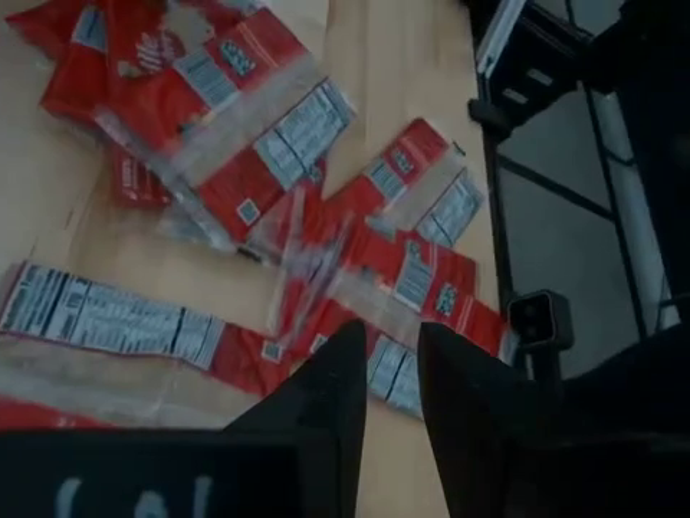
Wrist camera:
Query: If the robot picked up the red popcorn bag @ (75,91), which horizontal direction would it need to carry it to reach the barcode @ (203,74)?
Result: right
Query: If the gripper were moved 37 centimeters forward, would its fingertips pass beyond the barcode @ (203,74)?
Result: yes
